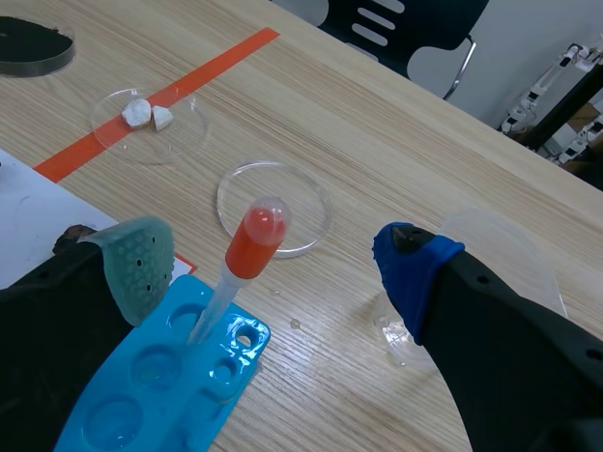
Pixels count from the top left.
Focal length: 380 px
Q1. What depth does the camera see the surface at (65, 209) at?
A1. 25.1cm.

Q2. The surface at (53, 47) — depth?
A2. 33.2cm.

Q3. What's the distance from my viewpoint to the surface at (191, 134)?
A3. 32.2cm.

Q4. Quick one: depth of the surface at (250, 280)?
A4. 11.4cm.

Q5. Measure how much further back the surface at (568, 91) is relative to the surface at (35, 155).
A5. 112.8cm.

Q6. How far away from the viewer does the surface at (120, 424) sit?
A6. 13.6cm.

